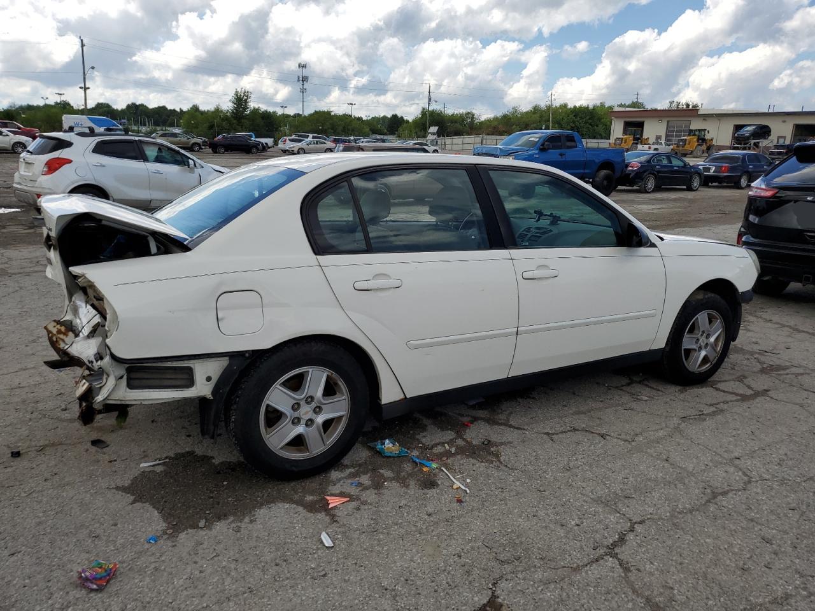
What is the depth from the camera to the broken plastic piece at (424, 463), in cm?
338.1
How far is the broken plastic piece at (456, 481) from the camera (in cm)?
319.7
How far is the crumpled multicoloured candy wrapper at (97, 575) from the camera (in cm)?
242.8
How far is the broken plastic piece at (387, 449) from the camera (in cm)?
350.2
